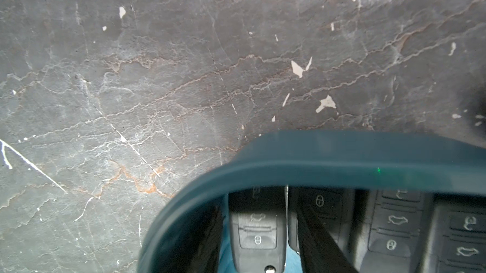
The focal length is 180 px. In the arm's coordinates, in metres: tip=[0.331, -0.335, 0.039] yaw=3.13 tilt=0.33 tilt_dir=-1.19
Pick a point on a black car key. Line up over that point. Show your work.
Black car key: pixel (249, 248)
Spot straight below the gripper: (259, 218)
Offset right in the image ~ -0.004 m
Offset up in the image ~ -0.011 m
Image right, in the arm's axes = (cos(yaw), sin(yaw)) = (cos(3.13), sin(3.13)) = (-1.000, 0.012)
Image up, in the arm's axes = (-sin(yaw), cos(yaw)) = (-0.012, -1.000)
Move = offset right * image right + offset up * image up = -0.004 * (-1.000, 0.012) + (-0.011) * (-0.012, -1.000) = (0.004, 0.011) m
Target = tip + move = (0.331, -0.335) + (0.004, 0.011) = (0.335, -0.324) m
Distance to move = sqrt(0.004**2 + 0.011**2) = 0.012 m
Lined up to begin with (within 0.02 m)? 0.012 < 0.02, so yes
